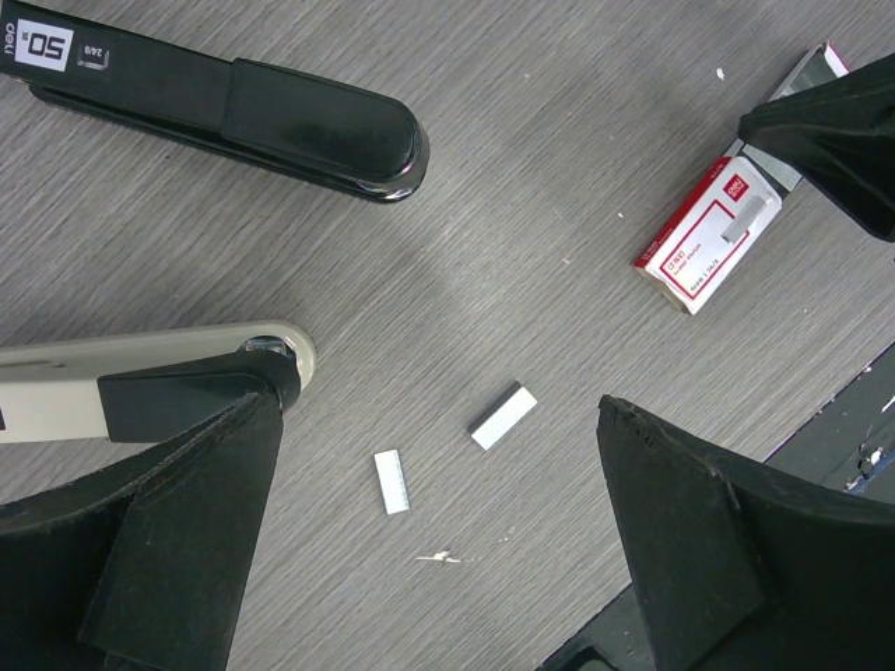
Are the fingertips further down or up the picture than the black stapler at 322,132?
down

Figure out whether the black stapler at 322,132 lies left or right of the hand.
left

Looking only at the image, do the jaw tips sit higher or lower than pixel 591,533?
higher

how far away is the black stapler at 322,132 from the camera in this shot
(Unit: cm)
17.1 cm

